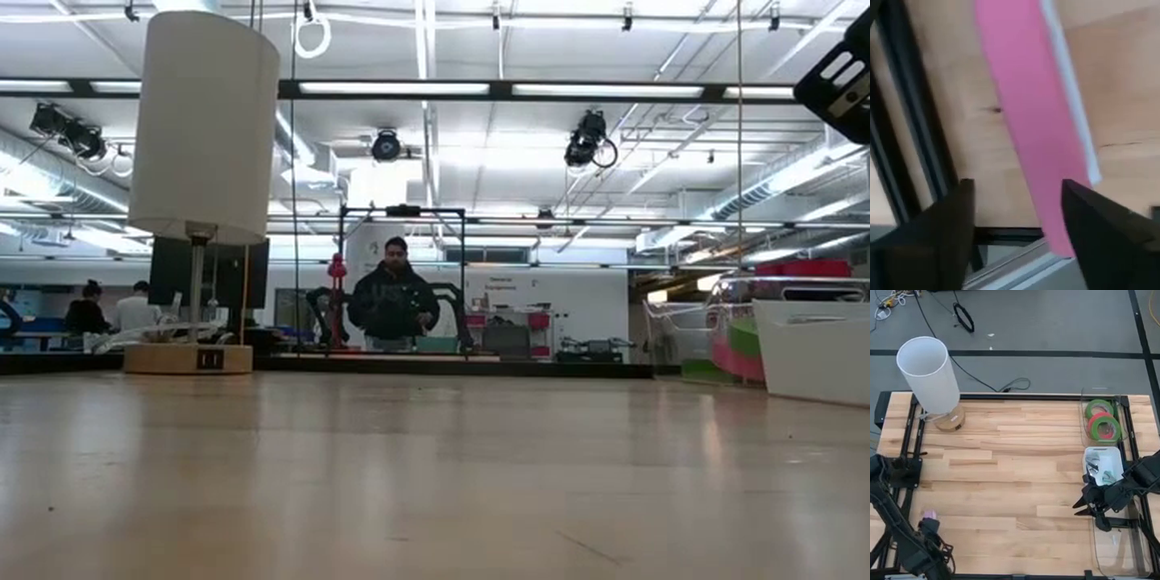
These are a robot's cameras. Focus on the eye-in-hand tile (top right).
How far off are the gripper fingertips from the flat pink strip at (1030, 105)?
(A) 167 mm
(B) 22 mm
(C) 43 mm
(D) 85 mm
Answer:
(C)
